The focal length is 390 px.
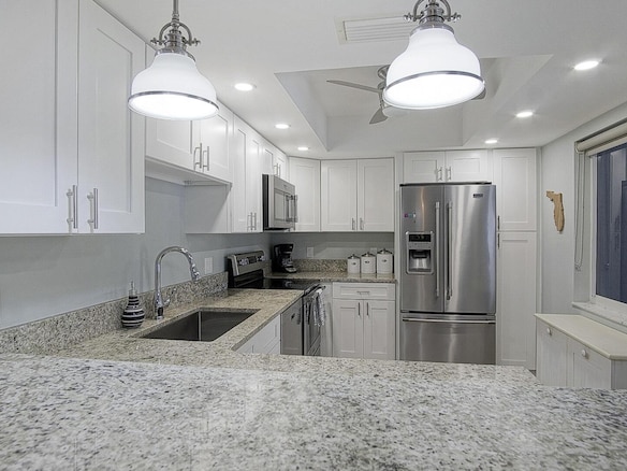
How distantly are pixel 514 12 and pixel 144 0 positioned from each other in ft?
4.39

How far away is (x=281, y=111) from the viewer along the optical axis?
2681 mm

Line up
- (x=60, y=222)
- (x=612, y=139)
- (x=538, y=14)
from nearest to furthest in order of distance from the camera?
(x=60, y=222) < (x=538, y=14) < (x=612, y=139)

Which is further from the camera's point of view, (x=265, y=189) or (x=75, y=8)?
(x=265, y=189)

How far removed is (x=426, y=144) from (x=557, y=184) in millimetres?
1182

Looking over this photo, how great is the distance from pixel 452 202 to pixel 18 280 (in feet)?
10.8

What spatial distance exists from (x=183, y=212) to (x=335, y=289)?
1.93 metres

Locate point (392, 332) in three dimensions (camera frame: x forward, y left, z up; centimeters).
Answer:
(394, -79, -97)

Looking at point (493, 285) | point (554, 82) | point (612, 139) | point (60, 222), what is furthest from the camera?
point (493, 285)

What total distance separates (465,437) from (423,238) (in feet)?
11.0

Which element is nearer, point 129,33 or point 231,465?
point 231,465

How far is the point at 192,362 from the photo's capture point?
143 cm

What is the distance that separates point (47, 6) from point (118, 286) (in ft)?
4.11

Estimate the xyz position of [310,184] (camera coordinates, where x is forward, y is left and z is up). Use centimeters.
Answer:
(439, 3, 57)

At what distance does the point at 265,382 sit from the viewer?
0.73 metres

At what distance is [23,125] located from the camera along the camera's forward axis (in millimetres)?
1058

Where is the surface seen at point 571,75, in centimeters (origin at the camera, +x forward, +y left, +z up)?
(203, -132, 82)

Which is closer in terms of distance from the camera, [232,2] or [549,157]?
[232,2]

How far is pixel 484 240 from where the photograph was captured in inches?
143

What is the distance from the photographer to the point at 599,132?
2.91 metres

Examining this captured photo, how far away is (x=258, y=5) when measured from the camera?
1.41m

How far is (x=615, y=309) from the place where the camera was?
111 inches

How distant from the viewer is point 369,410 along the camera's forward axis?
618 mm
